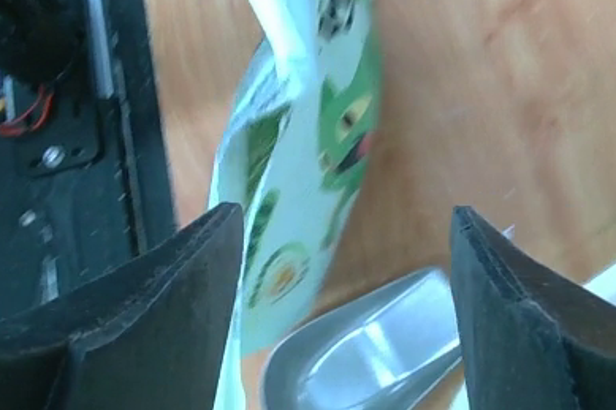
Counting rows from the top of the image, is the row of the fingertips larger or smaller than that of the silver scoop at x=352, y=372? smaller
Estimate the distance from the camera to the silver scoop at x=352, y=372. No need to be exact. 16 in
